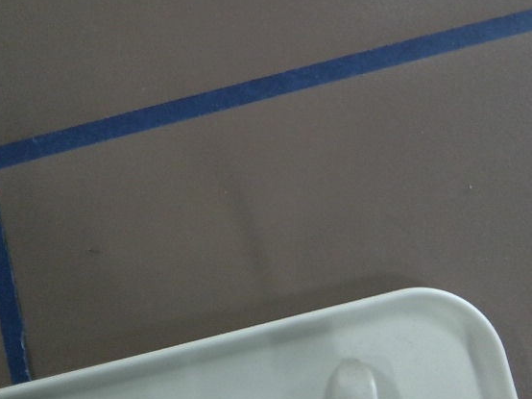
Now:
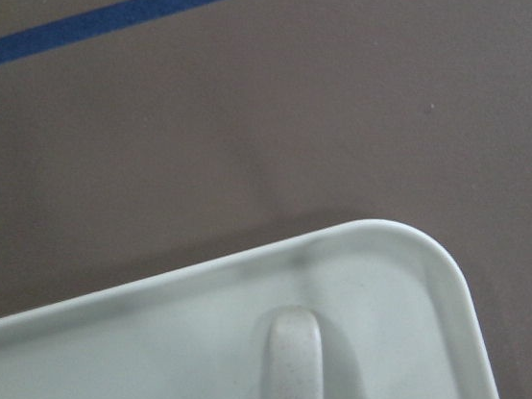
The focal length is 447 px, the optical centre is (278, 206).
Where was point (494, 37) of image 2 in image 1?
[524, 129]
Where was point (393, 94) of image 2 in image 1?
[437, 176]
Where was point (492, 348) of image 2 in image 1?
out of view
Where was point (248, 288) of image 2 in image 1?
[311, 342]
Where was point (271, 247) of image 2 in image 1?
[332, 307]
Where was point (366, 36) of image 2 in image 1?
[415, 125]
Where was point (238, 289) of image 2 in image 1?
[302, 343]
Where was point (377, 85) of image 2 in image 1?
[424, 168]
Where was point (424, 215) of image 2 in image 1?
[464, 282]
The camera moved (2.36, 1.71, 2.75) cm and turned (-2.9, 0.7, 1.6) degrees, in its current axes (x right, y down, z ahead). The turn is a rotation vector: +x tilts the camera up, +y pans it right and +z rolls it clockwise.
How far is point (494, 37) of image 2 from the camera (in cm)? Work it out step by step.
Match in image 1: (524, 129)
Lens distortion: small
With the camera's turn undone = (524, 129) rotated by (2.9, -0.7, -1.6) degrees = (517, 99)
Parallax in y = 99 - 37 = 62 px
Pixels from centre = 99 - 206 = -107 px
Depth = (focal length × move down - pixels from centre × move ahead) / parallax = (447 × 1.71 - (-107) × 2.75) / 62 = (764.37 - (-294.25)) / 62 = 1058.62 / 62 = 17.1 cm
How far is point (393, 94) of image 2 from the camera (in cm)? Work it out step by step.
Match in image 1: (437, 176)
Lens distortion: small
With the camera's turn undone = (437, 176) rotated by (2.9, -0.7, -1.6) degrees = (430, 149)
Parallax in y = 149 - 94 = 55 px
Pixels from centre = 149 - 206 = -57 px
Depth = (focal length × move down - pixels from centre × move ahead) / parallax = (447 × 1.71 - (-57) × 2.75) / 55 = (764.37 - (-156.75)) / 55 = 921.12 / 55 = 16.7 cm
